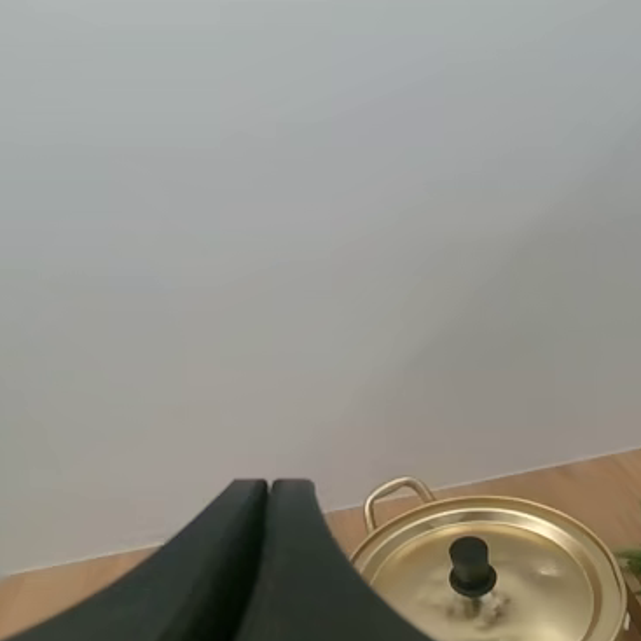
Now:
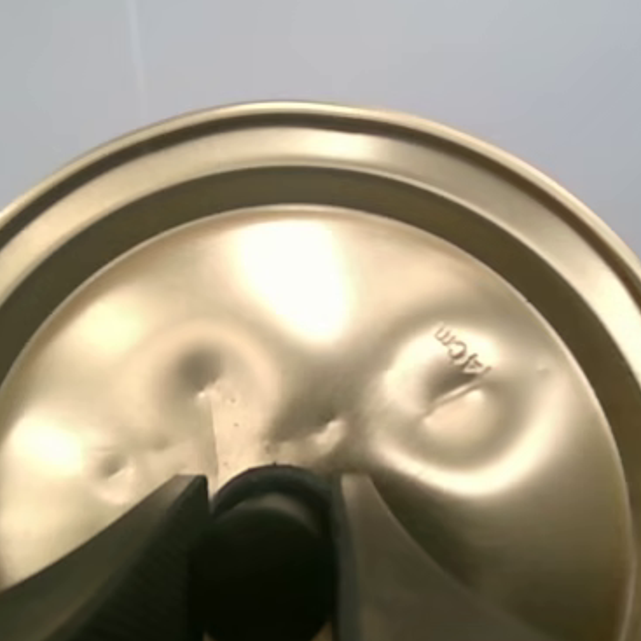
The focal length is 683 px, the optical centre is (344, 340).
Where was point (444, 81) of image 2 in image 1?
out of view
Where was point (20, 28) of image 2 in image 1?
out of view
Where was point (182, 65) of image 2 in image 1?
out of view
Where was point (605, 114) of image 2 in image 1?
out of view
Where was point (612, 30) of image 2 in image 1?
out of view
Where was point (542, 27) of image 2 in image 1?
out of view
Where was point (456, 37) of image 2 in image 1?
out of view
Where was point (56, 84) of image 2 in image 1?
out of view
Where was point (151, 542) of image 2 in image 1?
on the gripper
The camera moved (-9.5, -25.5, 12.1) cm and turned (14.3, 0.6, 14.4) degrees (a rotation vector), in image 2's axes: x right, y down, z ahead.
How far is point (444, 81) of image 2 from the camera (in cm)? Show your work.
Same point in image 1: out of view, so can't triangulate
Depth by eye ≈ 29.6 cm
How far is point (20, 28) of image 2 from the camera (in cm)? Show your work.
Same point in image 1: out of view, so can't triangulate
Depth by eye ≈ 32.7 cm
